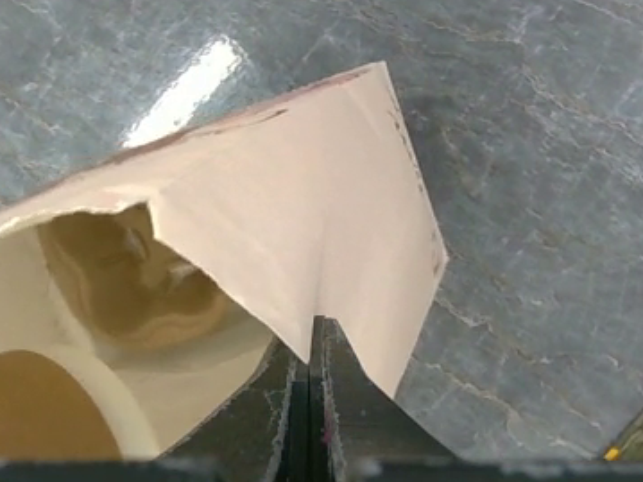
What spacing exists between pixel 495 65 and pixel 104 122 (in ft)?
0.841

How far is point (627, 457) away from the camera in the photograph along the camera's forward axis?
1.475ft

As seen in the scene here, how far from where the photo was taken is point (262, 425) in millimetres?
88

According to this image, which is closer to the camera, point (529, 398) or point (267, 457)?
point (267, 457)

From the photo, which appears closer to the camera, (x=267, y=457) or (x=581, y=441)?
(x=267, y=457)

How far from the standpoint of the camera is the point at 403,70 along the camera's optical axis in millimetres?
446

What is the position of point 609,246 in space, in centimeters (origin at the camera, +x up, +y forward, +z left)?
(-0.3, 44.5, -18.4)

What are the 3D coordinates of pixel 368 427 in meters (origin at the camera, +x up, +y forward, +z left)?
(-0.023, 0.088, -0.006)

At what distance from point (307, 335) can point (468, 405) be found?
35.4 centimetres

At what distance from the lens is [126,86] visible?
1.506ft

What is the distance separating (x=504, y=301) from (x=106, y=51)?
30.7 centimetres

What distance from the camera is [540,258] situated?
0.449 m

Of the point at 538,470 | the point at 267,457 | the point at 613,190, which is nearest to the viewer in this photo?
the point at 538,470

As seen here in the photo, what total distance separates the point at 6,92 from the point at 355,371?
1.421 ft

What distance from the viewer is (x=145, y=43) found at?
1.496ft

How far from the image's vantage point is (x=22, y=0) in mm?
459

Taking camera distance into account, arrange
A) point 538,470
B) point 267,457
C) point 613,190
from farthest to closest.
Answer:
point 613,190 → point 267,457 → point 538,470

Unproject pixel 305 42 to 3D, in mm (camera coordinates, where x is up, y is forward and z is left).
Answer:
(128, 449, 10)

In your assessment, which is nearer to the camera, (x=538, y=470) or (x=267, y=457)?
(x=538, y=470)

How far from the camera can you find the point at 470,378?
459 mm

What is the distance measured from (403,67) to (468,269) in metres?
0.136

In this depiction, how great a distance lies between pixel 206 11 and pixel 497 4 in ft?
0.608

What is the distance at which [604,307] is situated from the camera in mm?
449
